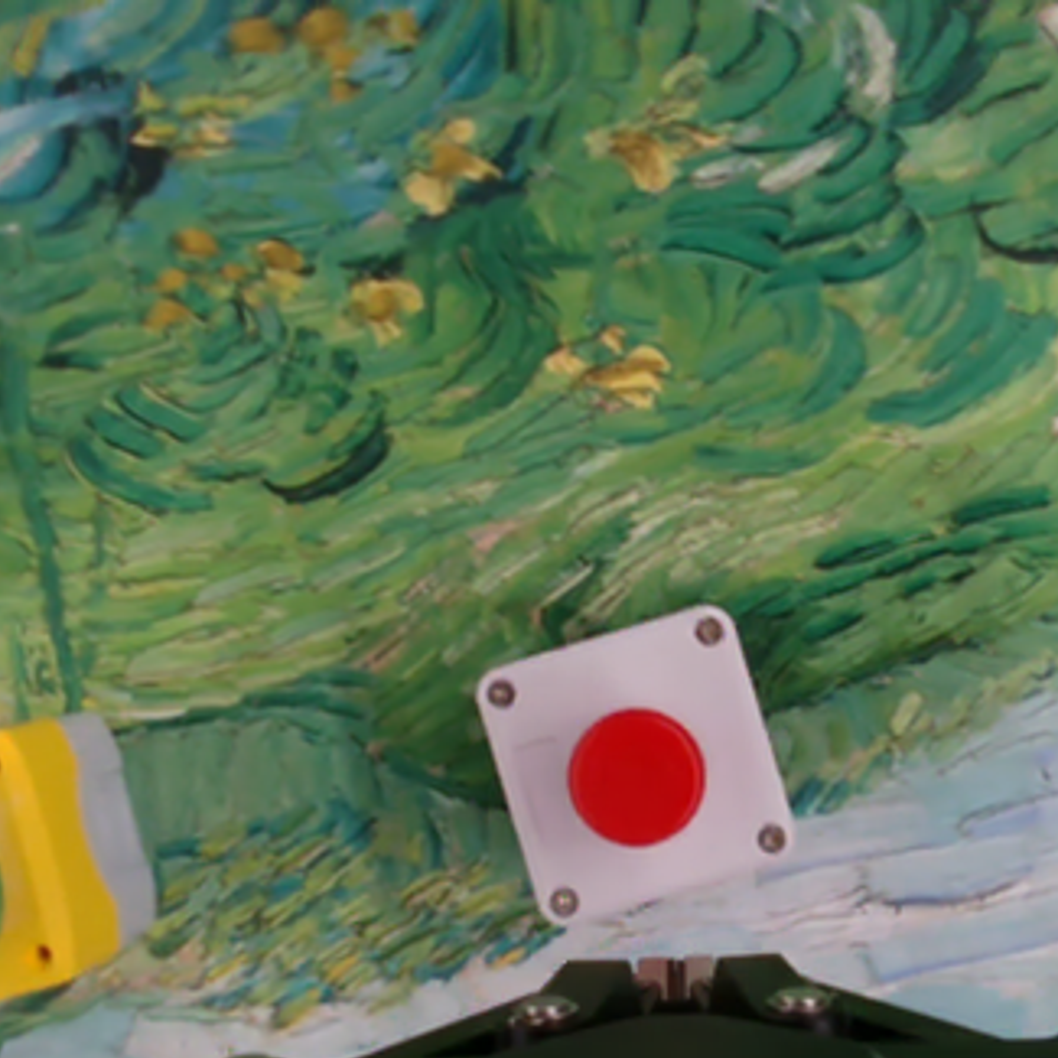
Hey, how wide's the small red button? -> I'd say 3.4 cm.
